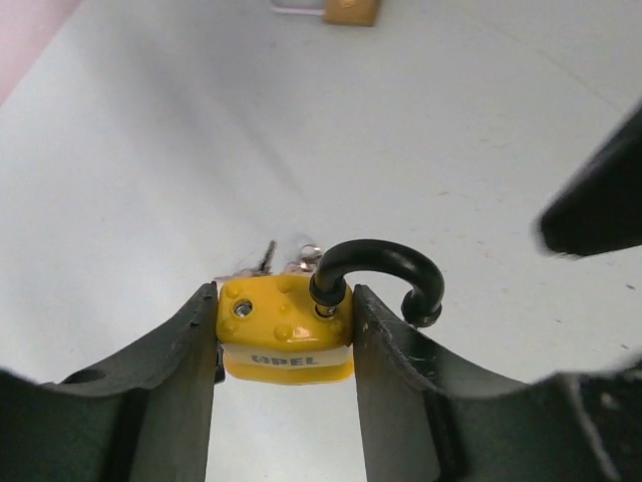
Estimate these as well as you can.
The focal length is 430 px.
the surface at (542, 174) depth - 32 centimeters
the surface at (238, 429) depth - 38 centimeters
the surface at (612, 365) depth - 29 centimeters
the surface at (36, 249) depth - 49 centimeters
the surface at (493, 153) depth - 33 centimeters
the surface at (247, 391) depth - 38 centimeters
